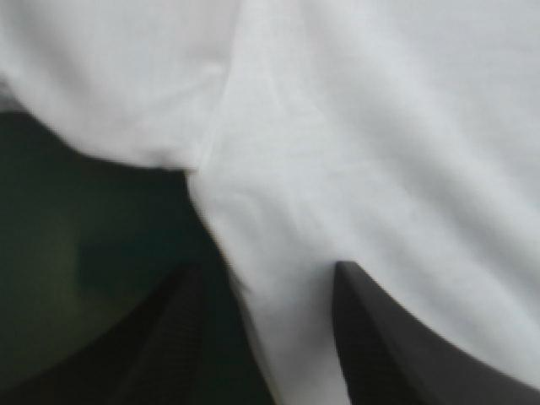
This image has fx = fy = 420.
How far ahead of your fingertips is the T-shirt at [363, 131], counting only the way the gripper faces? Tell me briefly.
It's 1.9 centimeters.
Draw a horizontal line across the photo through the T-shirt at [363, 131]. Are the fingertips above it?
No.
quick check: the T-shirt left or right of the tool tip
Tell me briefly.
right
